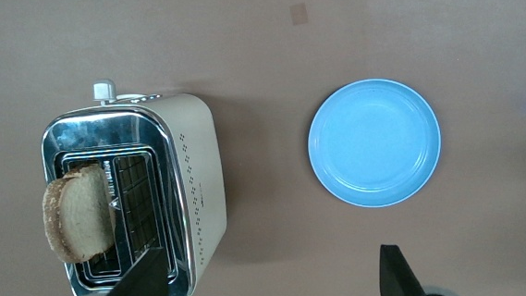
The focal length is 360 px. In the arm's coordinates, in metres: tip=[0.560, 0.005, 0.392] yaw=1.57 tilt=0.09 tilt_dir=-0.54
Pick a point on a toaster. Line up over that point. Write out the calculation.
Toaster: pixel (152, 143)
Where the gripper would land: (304, 114)
Offset right in the picture ~ -0.158 m
Offset up in the picture ~ 0.000 m
Picture right, in the arm's axes = (cos(yaw), sin(yaw)) = (cos(1.57), sin(1.57)) = (0.001, 1.000)
Picture up, in the arm's axes = (-sin(yaw), cos(yaw)) = (-1.000, 0.001)
Move = offset right * picture right + offset up * picture up = -0.158 * (0.001, 1.000) + 0.000 * (-1.000, 0.001) = (0.000, -0.158) m
Target = tip + move = (0.560, 0.005) + (0.000, -0.158) = (0.560, -0.153) m
Length of the move = sqrt(0.000**2 + (-0.158)**2) = 0.158 m
Lined up to begin with (within 0.02 m)? 0.158 >= 0.02, so no
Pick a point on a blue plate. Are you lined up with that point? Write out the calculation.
Blue plate: pixel (374, 139)
Where the gripper would land: (304, 114)
Offset right in the picture ~ 0.108 m
Offset up in the picture ~ -0.038 m
Picture right, in the arm's axes = (cos(yaw), sin(yaw)) = (cos(1.57), sin(1.57)) = (0.001, 1.000)
Picture up, in the arm's axes = (-sin(yaw), cos(yaw)) = (-1.000, 0.001)
Move = offset right * picture right + offset up * picture up = 0.108 * (0.001, 1.000) + (-0.038) * (-1.000, 0.001) = (0.038, 0.108) m
Target = tip + move = (0.560, 0.005) + (0.038, 0.108) = (0.598, 0.113) m
Length of the move = sqrt(0.038**2 + 0.108**2) = 0.114 m
Lined up (within 0.02 m)? 0.114 >= 0.02, so no
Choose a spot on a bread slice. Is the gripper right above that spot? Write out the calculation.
Bread slice: pixel (79, 219)
Where the gripper would land: (304, 114)
Offset right in the picture ~ -0.234 m
Offset up in the picture ~ -0.077 m
Picture right, in the arm's axes = (cos(yaw), sin(yaw)) = (cos(1.57), sin(1.57)) = (0.001, 1.000)
Picture up, in the arm's axes = (-sin(yaw), cos(yaw)) = (-1.000, 0.001)
Move = offset right * picture right + offset up * picture up = -0.234 * (0.001, 1.000) + (-0.077) * (-1.000, 0.001) = (0.077, -0.234) m
Target = tip + move = (0.560, 0.005) + (0.077, -0.234) = (0.637, -0.229) m
Length of the move = sqrt(0.077**2 + (-0.234)**2) = 0.246 m
Lined up (within 0.02 m)? 0.246 >= 0.02, so no
